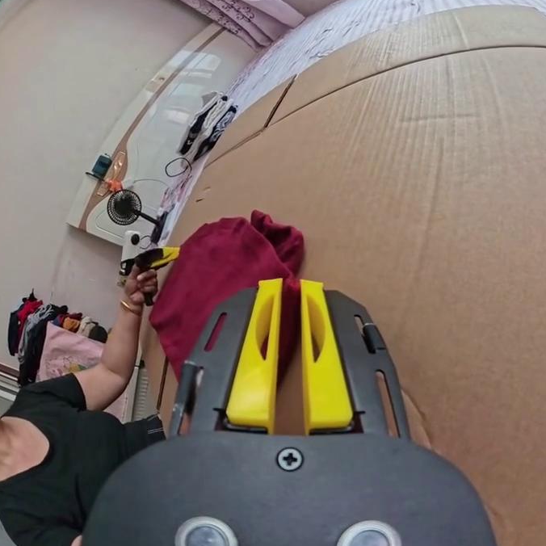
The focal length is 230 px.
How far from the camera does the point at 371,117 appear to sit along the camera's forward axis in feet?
1.070

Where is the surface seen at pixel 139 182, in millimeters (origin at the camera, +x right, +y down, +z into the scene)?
(-1292, -873, 1887)

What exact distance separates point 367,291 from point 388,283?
2.5cm

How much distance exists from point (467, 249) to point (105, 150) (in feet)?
8.911

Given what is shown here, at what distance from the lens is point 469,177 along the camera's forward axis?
0.172m

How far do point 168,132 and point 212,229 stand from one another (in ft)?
6.891

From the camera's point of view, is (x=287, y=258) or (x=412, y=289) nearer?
(x=412, y=289)

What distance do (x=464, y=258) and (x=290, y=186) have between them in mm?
348

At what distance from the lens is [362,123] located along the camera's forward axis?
1.116 feet

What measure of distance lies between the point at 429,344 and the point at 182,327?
56.6cm

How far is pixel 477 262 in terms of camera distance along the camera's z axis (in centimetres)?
14.9

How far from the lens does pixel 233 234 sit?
1.668 ft

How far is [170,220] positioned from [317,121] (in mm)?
1330

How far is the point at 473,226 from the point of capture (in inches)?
6.27

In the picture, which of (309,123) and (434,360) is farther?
(309,123)

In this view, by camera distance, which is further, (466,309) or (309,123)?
(309,123)

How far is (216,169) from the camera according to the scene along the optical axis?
1020 mm

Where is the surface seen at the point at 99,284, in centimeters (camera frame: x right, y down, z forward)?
(-183.0, 10.2, 200.1)

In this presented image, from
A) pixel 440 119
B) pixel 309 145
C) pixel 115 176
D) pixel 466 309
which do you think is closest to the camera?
pixel 466 309

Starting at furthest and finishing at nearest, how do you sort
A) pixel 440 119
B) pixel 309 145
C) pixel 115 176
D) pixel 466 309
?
1. pixel 115 176
2. pixel 309 145
3. pixel 440 119
4. pixel 466 309

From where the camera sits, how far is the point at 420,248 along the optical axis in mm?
198

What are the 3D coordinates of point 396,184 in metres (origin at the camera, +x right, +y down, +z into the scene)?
(0.152, -0.112, 0.245)

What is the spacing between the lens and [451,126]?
20.1 cm
